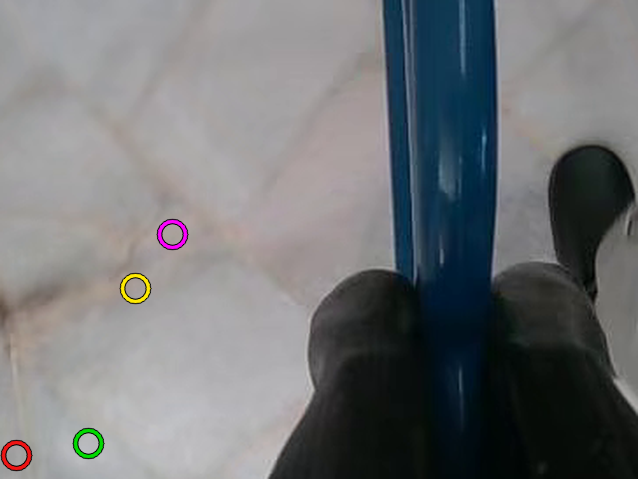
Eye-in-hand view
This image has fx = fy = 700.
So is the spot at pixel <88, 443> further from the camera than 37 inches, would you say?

Nope.

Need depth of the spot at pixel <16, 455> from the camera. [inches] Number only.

28.0

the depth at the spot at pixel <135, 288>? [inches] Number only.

26.1

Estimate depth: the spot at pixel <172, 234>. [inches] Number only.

25.6

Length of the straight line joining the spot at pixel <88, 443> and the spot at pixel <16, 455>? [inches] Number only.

3.2

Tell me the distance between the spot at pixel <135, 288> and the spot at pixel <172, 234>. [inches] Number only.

2.5

